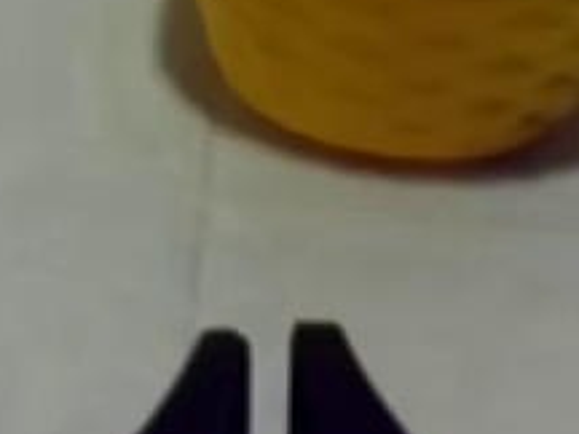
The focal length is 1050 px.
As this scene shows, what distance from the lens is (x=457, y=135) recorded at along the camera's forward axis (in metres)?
0.34

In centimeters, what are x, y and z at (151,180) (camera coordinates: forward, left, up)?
(35.0, 4.6, 1.2)

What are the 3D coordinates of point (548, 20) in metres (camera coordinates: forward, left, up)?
(0.295, -0.076, 0.057)

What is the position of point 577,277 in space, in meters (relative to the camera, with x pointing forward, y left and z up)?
(0.340, -0.096, -0.021)

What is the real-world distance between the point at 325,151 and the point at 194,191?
4.9 cm

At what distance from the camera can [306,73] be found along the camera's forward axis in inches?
12.90

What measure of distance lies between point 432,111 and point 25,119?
142 millimetres

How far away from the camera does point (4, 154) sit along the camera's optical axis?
1.150ft

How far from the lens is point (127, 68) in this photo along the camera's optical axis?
379 mm

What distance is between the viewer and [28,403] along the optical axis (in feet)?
0.97

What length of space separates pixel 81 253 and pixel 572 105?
6.79 inches

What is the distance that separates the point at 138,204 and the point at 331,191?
65 millimetres

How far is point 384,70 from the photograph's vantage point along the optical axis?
316 mm

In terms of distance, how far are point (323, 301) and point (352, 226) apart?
0.03 m

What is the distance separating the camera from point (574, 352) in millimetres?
322

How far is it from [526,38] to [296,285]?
0.10 metres

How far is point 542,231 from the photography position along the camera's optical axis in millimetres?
351

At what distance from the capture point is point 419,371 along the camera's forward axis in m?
0.31
